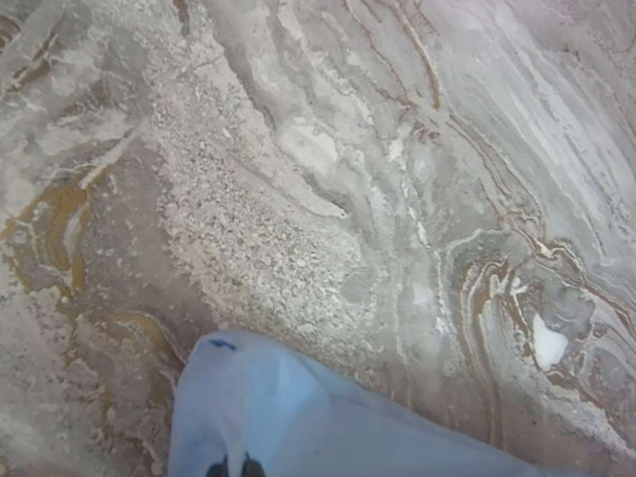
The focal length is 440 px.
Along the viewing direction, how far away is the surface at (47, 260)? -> I'd estimate 112 millimeters.
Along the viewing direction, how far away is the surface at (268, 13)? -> I'd estimate 154 millimeters.
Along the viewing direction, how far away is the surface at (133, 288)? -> I'd estimate 123 millimeters.
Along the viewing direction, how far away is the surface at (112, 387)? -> I'd estimate 118 millimeters.
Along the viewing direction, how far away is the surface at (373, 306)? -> I'd estimate 165 millimeters.
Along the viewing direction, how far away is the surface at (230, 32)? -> I'd estimate 146 millimeters.
